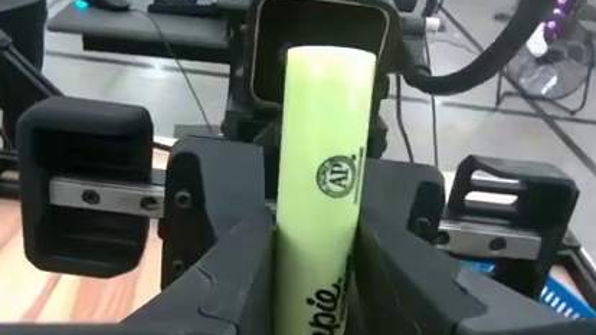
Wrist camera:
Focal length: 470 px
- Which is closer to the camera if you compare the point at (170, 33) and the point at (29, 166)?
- The point at (29, 166)
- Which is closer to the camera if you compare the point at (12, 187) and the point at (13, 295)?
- The point at (13, 295)
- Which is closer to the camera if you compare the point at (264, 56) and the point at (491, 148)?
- The point at (264, 56)
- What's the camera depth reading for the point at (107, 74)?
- 105.8 inches
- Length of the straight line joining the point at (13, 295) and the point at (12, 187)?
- 6.4 inches
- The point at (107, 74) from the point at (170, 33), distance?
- 79.5 inches
